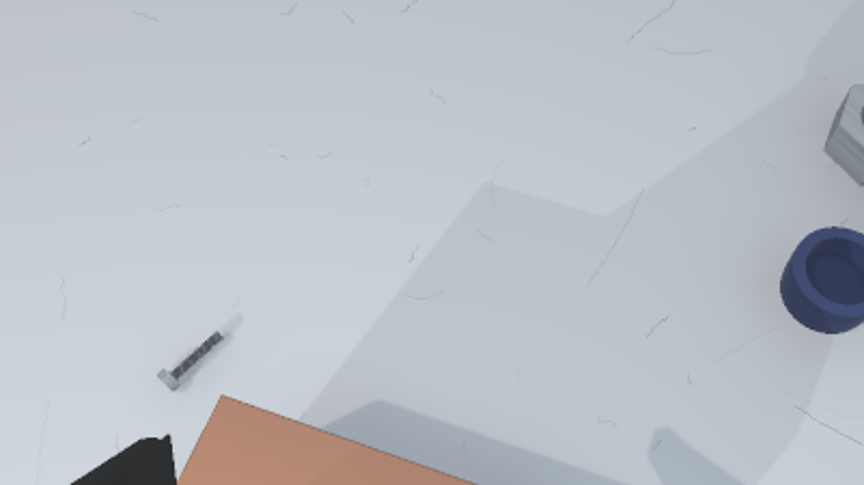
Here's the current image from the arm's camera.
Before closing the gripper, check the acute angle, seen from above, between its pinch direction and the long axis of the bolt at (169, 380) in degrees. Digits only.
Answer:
46
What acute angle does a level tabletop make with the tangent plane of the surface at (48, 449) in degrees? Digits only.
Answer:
0
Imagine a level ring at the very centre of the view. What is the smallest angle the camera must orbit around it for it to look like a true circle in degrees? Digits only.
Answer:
27
